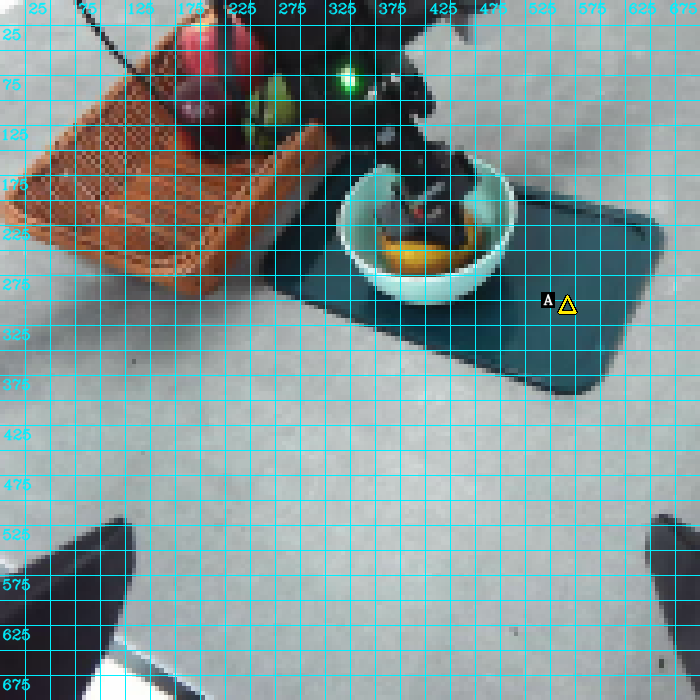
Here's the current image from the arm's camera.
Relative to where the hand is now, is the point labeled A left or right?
Going by the photo, right.
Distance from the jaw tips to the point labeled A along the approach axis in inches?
I'd say 14.3 inches.
